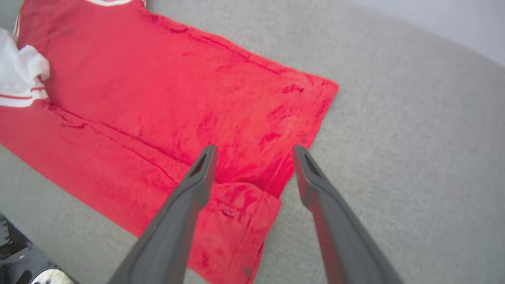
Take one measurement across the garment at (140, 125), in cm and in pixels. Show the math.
Real size ≈ 24.0 cm
Edges: (101, 213), (185, 25)
Size in pixels = √((185 − 101)² + (213 − 25)²) = 206 px
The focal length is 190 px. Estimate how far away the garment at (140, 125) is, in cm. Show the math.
Distance from the camera = focal length × real size / size in pixels = 190 × 24.0 / 206 = 22.1 cm
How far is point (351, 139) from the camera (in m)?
0.202
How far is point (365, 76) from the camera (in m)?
0.230
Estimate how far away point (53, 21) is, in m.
0.263
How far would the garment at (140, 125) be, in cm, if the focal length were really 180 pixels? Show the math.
Distance from the camera = focal length × real size / size in pixels = 180 × 24.0 / 206 = 21.0 cm
